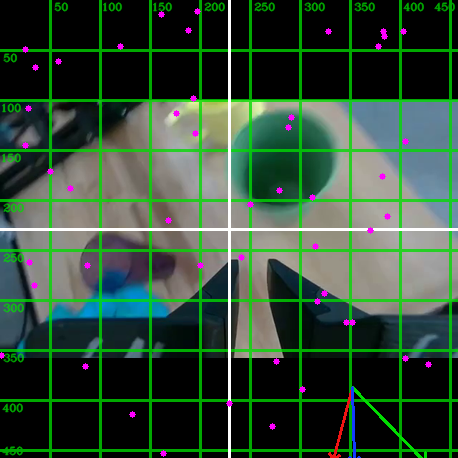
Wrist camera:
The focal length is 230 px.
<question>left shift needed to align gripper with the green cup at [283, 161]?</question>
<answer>Nope</answer>
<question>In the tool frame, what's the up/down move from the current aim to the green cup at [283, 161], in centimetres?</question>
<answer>3.6 cm up in the tool frame.</answer>
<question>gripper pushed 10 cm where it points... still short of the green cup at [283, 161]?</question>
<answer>Yep</answer>
